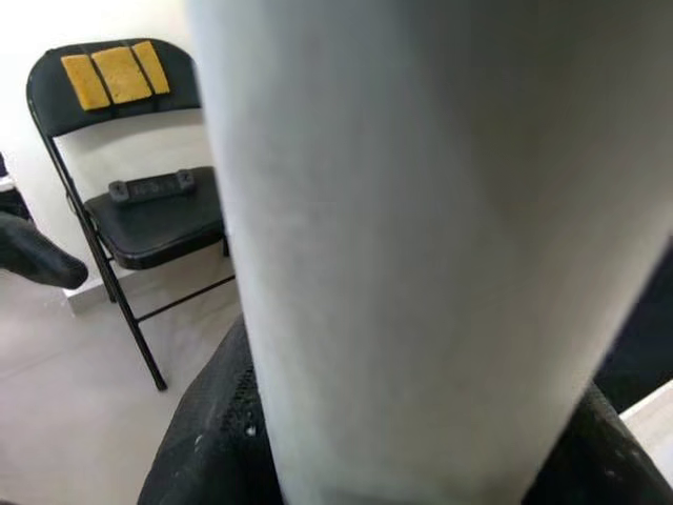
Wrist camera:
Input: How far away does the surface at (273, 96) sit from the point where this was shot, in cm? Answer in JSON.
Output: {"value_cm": 5.1}
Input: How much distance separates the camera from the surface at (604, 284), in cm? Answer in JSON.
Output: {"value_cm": 5.4}
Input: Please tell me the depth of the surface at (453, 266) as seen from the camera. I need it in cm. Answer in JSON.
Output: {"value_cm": 5.1}
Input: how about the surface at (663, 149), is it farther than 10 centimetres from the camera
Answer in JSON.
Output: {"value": false}
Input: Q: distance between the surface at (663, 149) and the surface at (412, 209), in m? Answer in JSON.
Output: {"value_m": 0.035}
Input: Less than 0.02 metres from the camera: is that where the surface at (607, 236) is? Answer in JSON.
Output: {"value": false}
